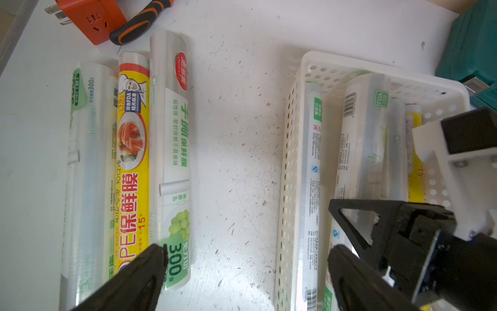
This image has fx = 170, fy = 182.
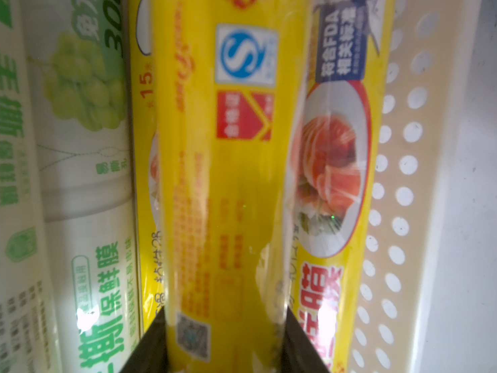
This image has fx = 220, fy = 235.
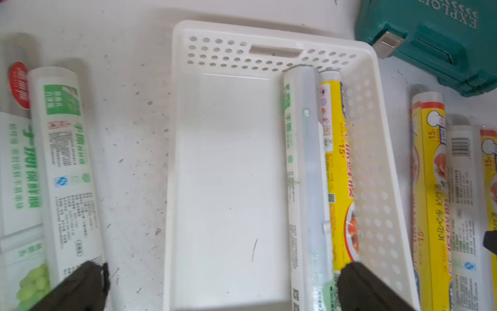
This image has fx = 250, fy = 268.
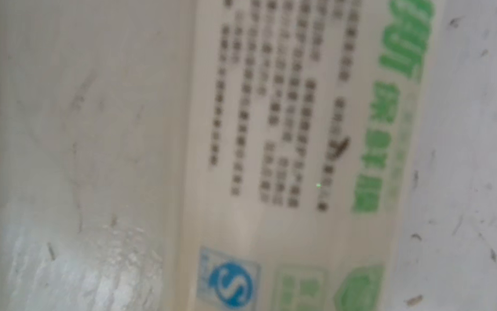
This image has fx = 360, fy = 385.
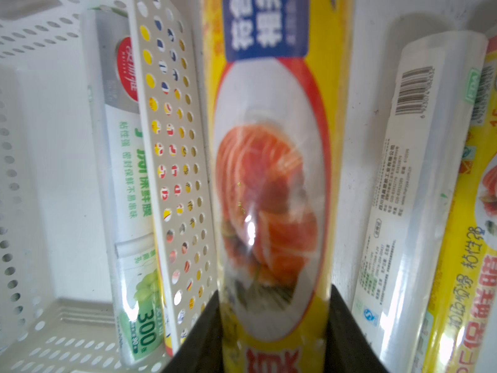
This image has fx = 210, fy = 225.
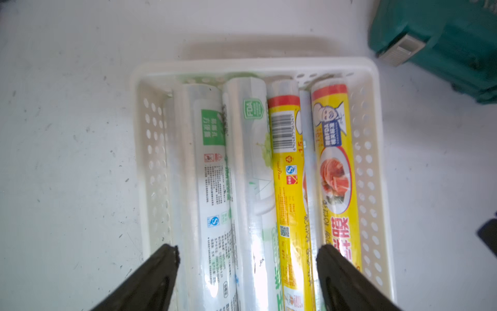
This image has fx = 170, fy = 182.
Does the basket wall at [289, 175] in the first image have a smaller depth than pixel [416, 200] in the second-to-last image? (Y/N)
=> N
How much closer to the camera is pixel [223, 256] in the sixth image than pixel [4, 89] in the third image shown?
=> 5.6 centimetres
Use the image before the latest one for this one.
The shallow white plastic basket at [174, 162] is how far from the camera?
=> Around 16.7 centimetres
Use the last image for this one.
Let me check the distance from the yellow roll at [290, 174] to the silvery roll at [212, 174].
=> Around 8.3 centimetres
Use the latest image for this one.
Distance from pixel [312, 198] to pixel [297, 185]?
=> Around 5.2 centimetres
